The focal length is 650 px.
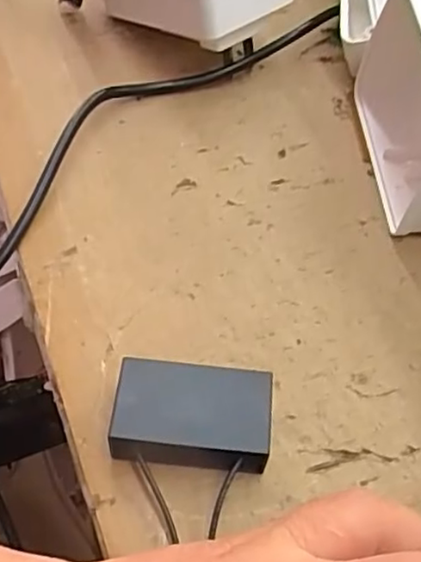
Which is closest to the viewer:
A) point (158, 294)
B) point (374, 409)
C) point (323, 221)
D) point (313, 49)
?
point (374, 409)

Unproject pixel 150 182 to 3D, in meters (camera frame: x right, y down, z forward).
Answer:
(-0.025, -0.040, 0.277)

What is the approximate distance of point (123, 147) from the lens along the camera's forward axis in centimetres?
29.3

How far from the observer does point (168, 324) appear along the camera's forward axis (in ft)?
0.773

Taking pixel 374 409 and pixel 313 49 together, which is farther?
pixel 313 49

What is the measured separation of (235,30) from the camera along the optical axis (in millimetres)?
293

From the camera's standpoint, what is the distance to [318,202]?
10.85 inches

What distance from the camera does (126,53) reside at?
1.078 feet

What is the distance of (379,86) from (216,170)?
83 millimetres

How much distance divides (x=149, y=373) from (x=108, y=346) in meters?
0.031

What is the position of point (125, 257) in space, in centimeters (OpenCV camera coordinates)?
(-3.3, -0.9, 25.3)

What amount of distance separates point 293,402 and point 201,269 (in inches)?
2.52

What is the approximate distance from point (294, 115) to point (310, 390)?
139 mm

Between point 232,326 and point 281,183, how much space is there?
0.074 meters

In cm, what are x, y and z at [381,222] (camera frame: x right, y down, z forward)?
(7.0, -2.3, 27.0)

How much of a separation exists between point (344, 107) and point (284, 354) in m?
0.137

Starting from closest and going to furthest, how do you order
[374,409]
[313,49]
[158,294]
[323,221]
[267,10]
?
[374,409]
[158,294]
[323,221]
[267,10]
[313,49]

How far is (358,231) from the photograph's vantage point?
0.267 meters

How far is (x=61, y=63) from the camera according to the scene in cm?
32.2

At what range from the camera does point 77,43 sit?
330 mm

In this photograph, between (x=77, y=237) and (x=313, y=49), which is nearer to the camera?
(x=77, y=237)

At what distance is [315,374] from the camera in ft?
0.743

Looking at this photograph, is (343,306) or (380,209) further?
(380,209)
